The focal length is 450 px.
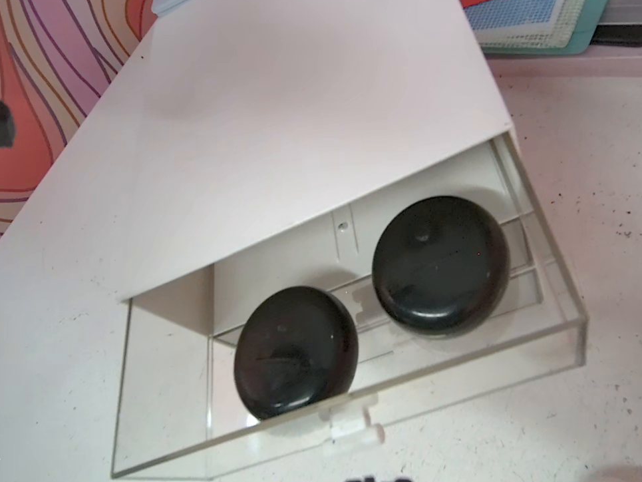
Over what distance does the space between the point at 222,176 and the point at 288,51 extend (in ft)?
0.197

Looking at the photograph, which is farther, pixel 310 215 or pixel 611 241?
pixel 611 241

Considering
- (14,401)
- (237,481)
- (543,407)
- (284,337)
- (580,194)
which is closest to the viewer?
(284,337)

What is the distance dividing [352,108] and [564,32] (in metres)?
0.178

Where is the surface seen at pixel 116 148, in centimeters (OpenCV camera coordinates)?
(-22.0, -9.4, 53.9)

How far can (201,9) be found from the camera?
0.256 meters

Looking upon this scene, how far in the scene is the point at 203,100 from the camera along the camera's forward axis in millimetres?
217

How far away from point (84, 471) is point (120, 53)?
1.671ft

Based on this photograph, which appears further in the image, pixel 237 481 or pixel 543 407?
pixel 237 481

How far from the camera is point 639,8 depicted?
24.5 centimetres

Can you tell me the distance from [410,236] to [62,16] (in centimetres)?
61.9

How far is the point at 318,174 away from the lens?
0.161 m

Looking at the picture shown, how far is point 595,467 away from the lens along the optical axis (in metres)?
0.193

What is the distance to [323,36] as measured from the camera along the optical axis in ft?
0.637

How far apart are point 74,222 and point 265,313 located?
1.344 feet

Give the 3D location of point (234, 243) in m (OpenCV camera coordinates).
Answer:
(-0.030, 0.001, 0.168)

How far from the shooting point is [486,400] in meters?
0.231

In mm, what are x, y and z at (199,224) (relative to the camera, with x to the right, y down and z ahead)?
(-45, -6, 181)

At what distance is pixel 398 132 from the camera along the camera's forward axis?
0.151m

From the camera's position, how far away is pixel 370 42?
0.178 meters

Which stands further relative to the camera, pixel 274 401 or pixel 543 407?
pixel 543 407

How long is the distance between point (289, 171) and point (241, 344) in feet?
0.217

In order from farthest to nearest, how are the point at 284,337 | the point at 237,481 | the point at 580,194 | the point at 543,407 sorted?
the point at 237,481 → the point at 580,194 → the point at 543,407 → the point at 284,337
